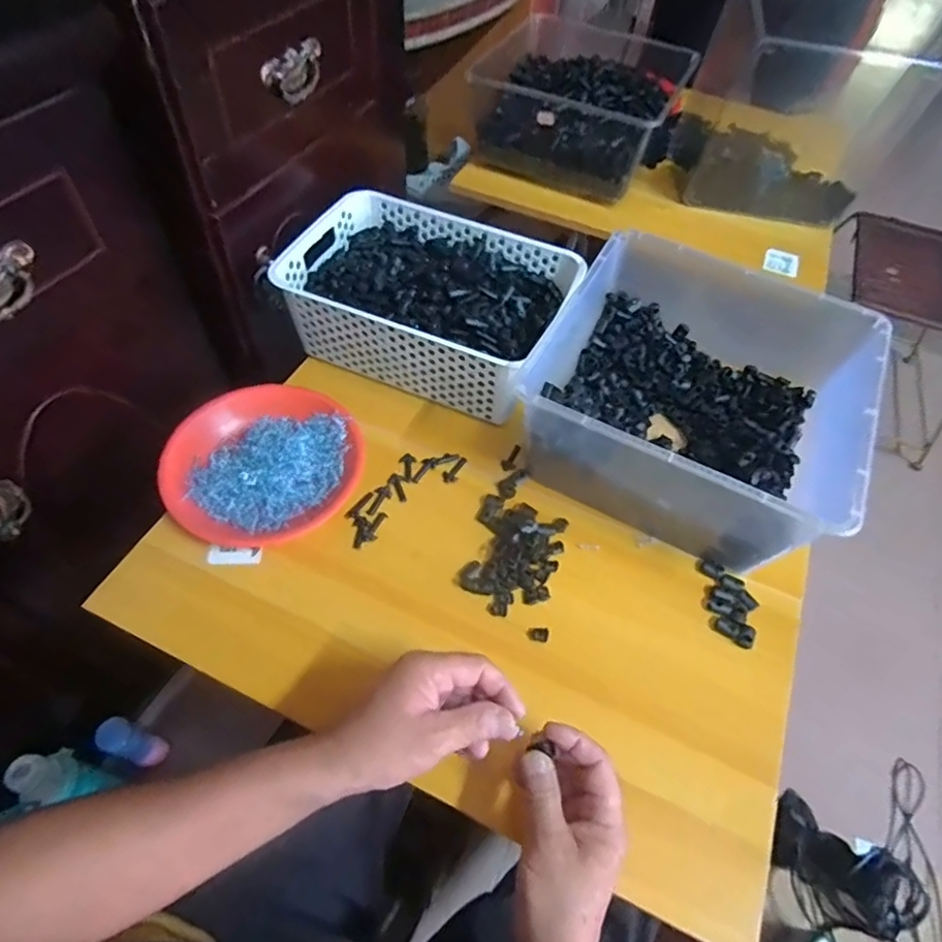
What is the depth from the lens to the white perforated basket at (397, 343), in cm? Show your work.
Edges: (272, 261), (529, 355)
True size parallel to the image plane ~ 32.1 cm
Size in the image = sqrt((529 - 272)**2 + (355 - 261)**2) = 274 px
Focal length ~ 580 px
Depth = focal length * true size / size in the image = 580 * 32.1 / 274 = 67.9 cm
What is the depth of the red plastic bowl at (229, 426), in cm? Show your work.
Edges: (158, 465), (364, 465)
True size parallel to the image plane ~ 21.2 cm
Size in the image = 364 - 158 = 206 px
Depth = focal length * true size / size in the image = 580 * 21.2 / 206 = 59.7 cm
